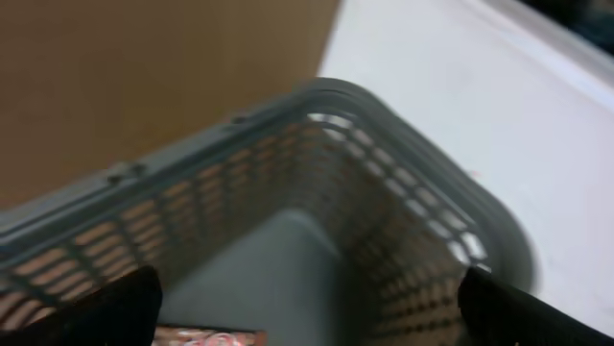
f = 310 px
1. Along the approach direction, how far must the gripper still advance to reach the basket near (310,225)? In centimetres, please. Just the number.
37
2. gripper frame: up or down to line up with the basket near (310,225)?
down
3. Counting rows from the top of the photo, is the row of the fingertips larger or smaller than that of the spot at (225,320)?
smaller
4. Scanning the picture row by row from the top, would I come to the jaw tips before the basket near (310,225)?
no
